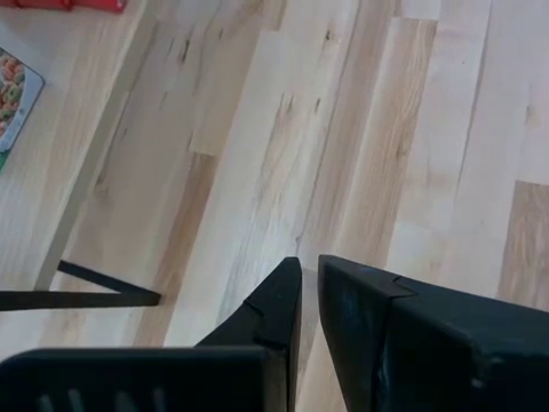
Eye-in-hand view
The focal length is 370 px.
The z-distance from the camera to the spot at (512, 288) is 29.4 centimeters.
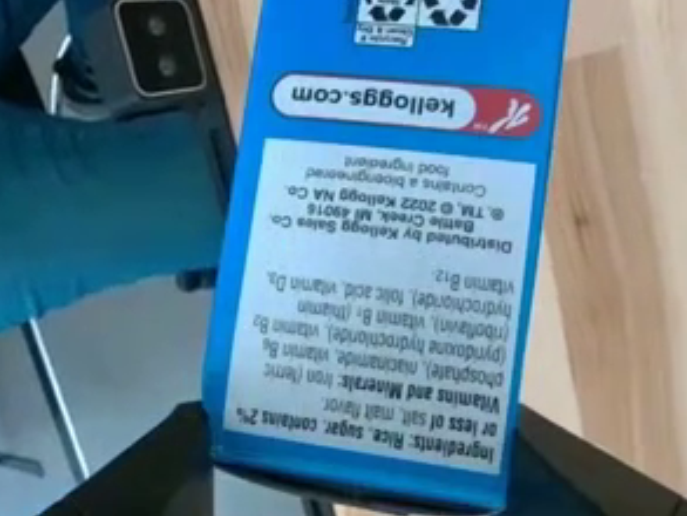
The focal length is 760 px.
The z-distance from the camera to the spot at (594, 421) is 32.2 centimeters.
